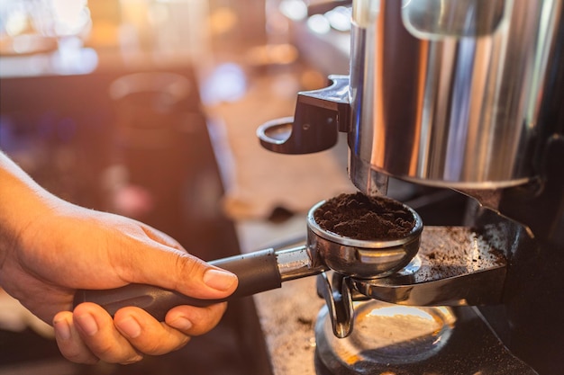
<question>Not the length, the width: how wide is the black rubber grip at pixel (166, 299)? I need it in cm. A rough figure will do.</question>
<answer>3</answer>
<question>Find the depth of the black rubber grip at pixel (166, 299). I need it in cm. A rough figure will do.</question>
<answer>47</answer>
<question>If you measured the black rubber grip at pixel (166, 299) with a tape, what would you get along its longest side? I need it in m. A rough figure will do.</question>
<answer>0.12</answer>
